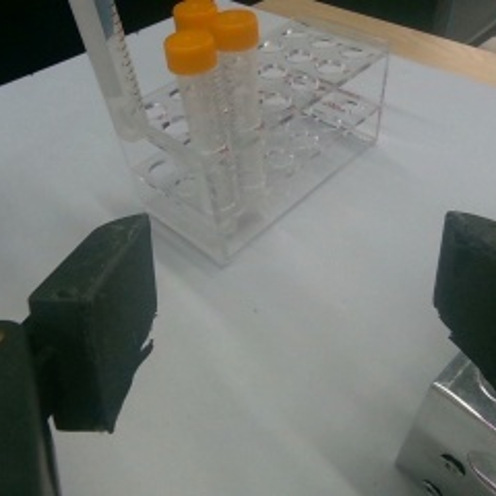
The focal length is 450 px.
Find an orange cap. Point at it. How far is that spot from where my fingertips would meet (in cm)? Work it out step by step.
Where the fingertips would meet: pixel (299, 274), depth ≈ 11.2 cm
Orange cap: pixel (189, 46), depth ≈ 17.9 cm
Forward = object depth - fingertip depth = 17.9 - 11.2 = 6.7 cm
Right of the fingertips ≈ -3.9 cm
Down from the fingertips ≈ -8.7 cm
Total distance = sqrt(forward^2 + right^2 + down^2) = sqrt(6.7^2 + (-3.9)^2 + (-8.7)^2) = 11.7 cm
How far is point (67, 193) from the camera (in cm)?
31.4
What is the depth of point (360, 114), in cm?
29.9
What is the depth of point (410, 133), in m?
0.332
